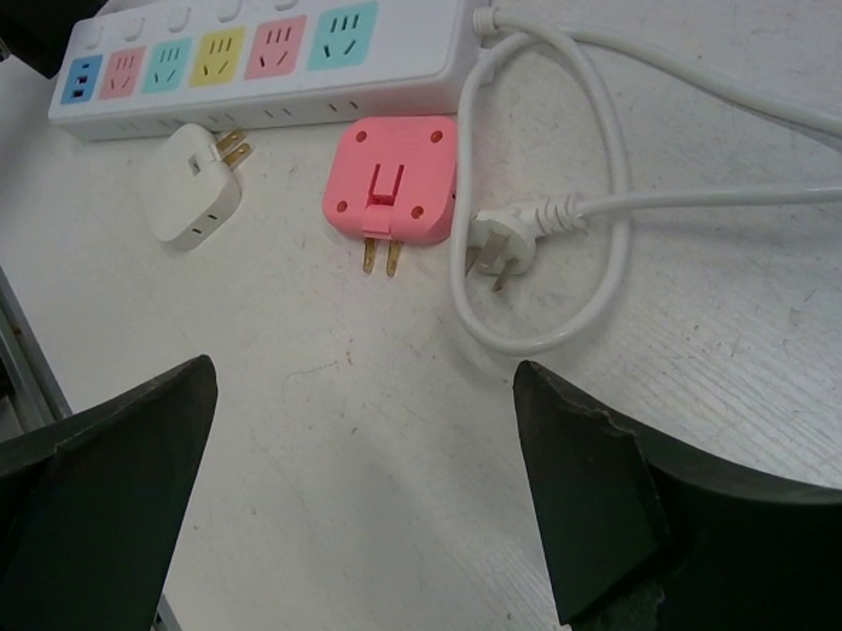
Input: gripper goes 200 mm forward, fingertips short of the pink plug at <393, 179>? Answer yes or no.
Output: No
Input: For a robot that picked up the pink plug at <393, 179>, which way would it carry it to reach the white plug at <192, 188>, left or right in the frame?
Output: left
